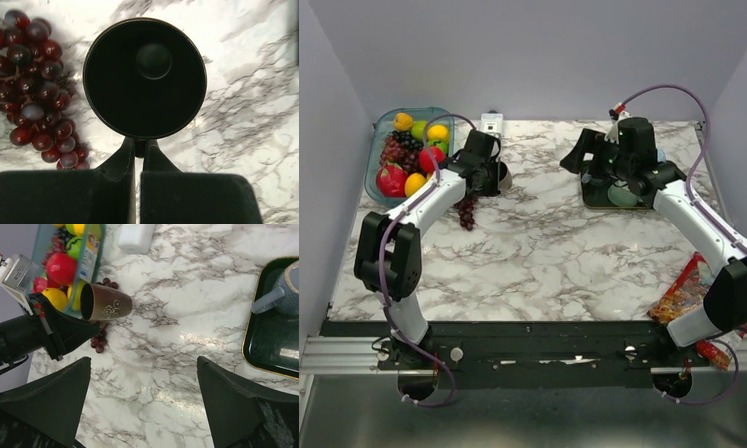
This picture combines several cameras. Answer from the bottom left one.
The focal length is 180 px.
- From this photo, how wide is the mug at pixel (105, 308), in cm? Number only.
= 6.0
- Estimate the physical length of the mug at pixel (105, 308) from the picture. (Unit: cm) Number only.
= 10.0
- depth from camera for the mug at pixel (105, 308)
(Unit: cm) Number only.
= 31.3
